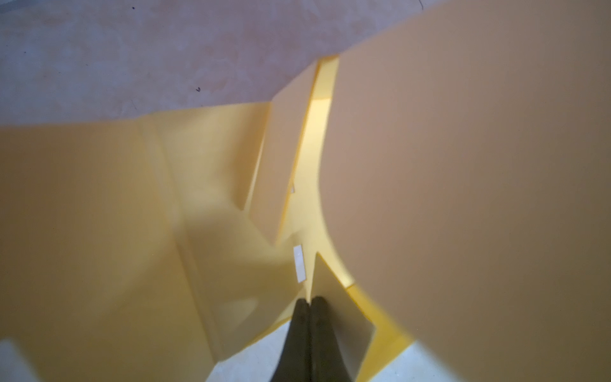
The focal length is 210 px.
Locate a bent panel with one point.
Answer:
(463, 166)

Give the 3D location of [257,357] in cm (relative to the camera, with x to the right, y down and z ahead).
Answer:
(-5.1, 15.4, 21.0)

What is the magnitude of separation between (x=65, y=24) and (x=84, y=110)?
86 mm

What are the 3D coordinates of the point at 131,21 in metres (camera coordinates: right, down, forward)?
(-0.187, -0.162, 0.224)

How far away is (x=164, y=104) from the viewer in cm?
22.1

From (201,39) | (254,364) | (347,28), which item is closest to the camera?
(254,364)

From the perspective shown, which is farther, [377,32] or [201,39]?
[377,32]

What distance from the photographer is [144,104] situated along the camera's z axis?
8.62 inches

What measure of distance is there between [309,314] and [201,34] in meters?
0.276

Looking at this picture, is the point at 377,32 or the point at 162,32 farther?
the point at 377,32

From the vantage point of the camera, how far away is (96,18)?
221mm

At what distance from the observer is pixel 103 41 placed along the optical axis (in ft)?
0.721

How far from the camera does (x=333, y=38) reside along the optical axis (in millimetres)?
249

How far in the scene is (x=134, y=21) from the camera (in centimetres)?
22.5

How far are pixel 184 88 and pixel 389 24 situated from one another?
9.63 inches

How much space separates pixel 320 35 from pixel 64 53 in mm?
261

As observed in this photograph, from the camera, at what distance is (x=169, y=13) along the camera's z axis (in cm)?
23.0

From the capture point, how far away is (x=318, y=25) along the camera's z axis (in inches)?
9.76
